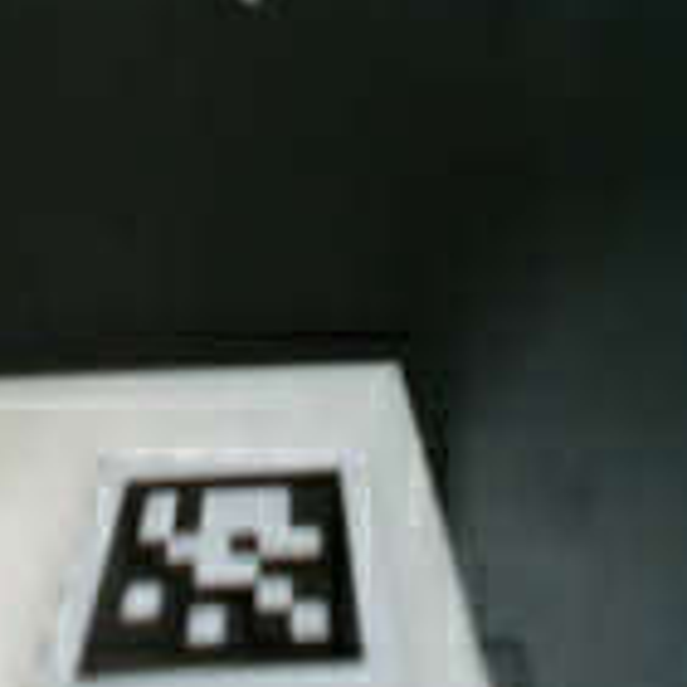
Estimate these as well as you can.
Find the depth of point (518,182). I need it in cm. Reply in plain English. The range from the camera to point (518,182) is 9.2 cm.
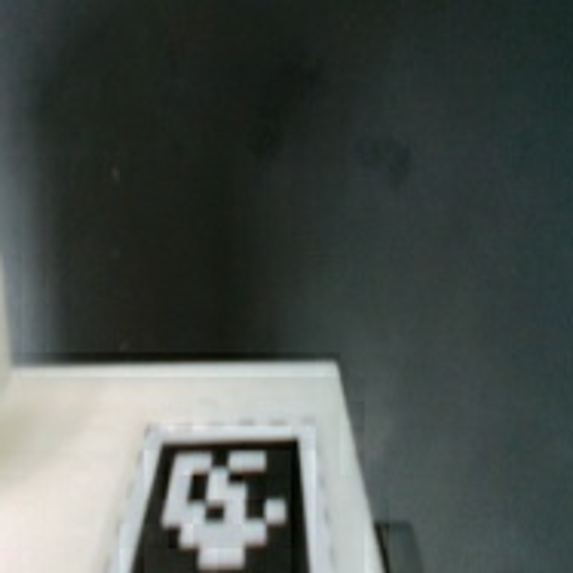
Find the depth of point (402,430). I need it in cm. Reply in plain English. The range from the camera to point (402,430) is 14.2 cm.
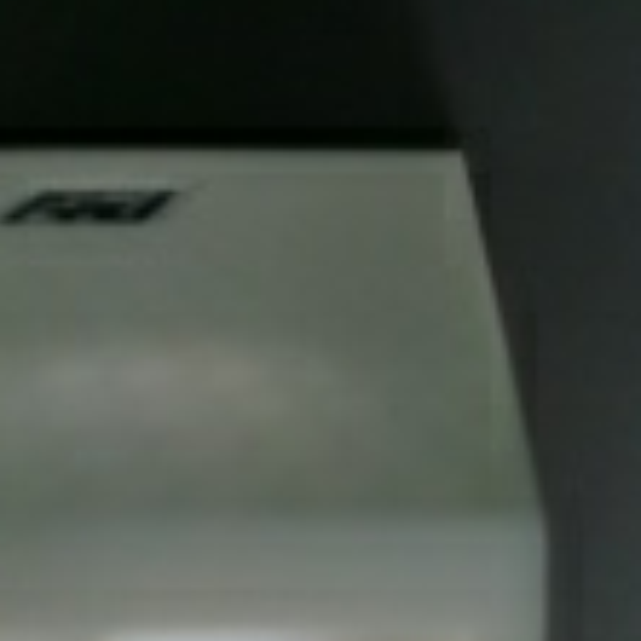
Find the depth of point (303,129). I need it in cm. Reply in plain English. The range from the camera to point (303,129) is 17.9 cm.
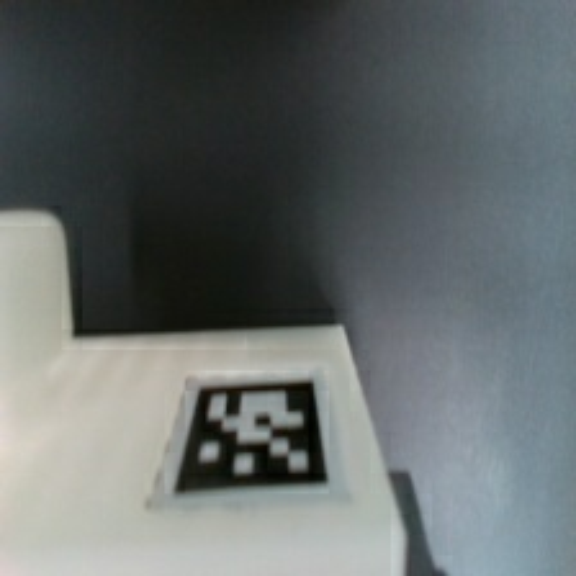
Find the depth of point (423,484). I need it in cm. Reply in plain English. The range from the camera to point (423,484) is 9.5 cm.
